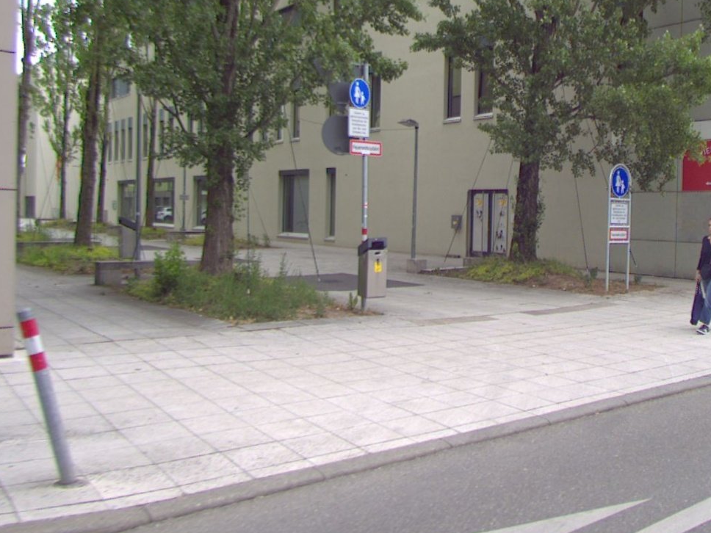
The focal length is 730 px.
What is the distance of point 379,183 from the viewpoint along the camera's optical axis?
28358 millimetres

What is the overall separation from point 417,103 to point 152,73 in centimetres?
1614

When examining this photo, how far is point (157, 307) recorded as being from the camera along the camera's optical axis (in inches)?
439

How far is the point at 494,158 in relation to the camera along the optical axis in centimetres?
2301

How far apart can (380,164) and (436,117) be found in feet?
12.2

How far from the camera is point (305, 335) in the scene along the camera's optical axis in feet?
29.7

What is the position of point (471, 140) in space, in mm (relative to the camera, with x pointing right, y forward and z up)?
(3888, 23867, 4042)

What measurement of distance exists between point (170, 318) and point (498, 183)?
14910 millimetres

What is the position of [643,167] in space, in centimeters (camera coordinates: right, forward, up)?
(619, 1499, 205)

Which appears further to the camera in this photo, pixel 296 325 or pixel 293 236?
pixel 293 236

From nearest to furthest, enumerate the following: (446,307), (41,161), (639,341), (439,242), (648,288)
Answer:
(639,341)
(446,307)
(648,288)
(439,242)
(41,161)

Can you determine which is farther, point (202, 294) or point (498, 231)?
point (498, 231)

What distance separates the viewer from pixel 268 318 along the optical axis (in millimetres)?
10180

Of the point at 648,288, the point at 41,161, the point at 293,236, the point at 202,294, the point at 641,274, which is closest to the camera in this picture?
the point at 202,294

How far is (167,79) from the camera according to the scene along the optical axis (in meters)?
11.3

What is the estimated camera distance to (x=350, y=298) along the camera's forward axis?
11379 millimetres

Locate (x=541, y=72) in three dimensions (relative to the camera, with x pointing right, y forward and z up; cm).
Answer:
(371, 1405, 373)

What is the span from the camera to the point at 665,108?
13.5 m

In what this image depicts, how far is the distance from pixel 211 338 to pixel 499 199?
16.1 m

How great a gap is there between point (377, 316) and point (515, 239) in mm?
7568

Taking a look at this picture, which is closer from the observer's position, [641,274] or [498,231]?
[641,274]

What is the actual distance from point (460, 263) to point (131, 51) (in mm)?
11431

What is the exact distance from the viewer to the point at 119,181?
5607 cm
